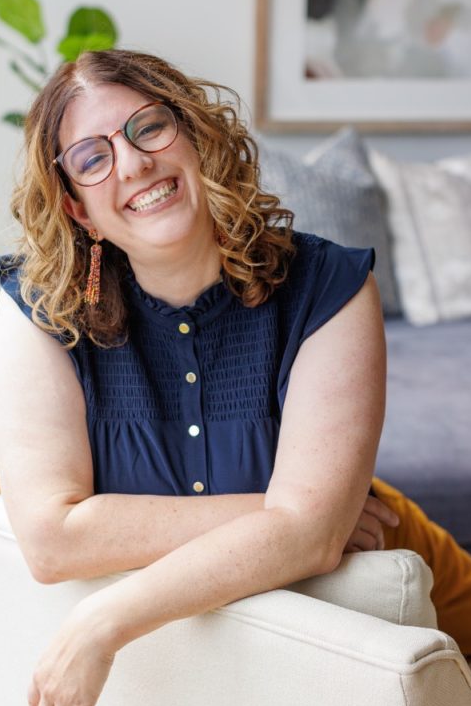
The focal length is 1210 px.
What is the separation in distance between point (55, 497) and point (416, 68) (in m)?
3.10

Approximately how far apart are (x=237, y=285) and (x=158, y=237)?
0.44 ft

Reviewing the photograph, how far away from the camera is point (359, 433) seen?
4.78 ft

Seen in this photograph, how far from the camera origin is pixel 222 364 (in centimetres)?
160

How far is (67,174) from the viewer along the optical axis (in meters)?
1.58

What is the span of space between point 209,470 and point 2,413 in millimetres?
276

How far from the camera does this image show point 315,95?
4.12 m

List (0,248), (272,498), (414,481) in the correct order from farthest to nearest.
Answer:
(0,248)
(414,481)
(272,498)

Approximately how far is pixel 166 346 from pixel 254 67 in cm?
263

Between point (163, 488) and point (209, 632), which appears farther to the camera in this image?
point (163, 488)

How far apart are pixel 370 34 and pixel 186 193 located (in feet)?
9.04

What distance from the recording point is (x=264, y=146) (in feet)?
12.2

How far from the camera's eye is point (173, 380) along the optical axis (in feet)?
5.27

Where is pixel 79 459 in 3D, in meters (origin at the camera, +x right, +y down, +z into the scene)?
(-0.19, 0.13, 1.50)

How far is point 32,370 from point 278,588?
44cm

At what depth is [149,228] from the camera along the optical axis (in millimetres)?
1545

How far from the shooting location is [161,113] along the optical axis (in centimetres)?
156

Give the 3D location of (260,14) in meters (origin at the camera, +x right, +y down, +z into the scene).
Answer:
(0.08, -1.12, 4.01)

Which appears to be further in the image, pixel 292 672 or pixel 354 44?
pixel 354 44

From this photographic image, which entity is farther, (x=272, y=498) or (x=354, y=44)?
(x=354, y=44)

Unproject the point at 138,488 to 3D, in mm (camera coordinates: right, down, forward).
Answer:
(-125, 174, 1550)

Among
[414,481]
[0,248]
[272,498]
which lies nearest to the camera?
[272,498]

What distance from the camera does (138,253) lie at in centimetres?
159
